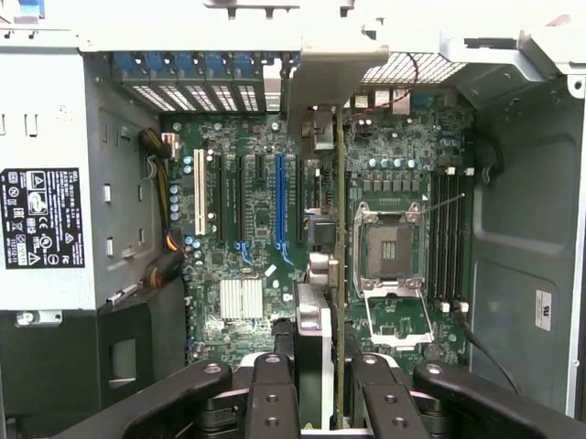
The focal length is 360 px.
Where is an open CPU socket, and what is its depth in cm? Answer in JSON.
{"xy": [389, 245], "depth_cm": 38.4}
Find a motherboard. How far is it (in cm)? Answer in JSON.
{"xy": [248, 147], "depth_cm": 37.3}
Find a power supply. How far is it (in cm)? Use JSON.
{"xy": [46, 202], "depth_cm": 22.7}
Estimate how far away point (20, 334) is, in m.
0.232
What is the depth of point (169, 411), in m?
0.084
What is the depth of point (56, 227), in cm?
22.9
